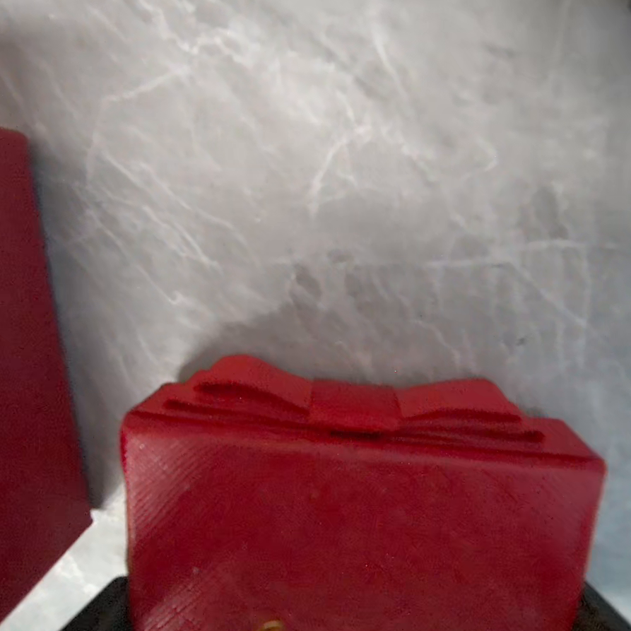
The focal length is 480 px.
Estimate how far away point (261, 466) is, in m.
0.081
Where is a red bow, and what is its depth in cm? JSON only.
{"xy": [244, 388], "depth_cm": 8.8}
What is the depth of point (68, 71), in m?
0.095
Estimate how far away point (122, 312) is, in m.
0.103
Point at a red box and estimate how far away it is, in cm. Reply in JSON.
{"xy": [362, 530], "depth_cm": 8.3}
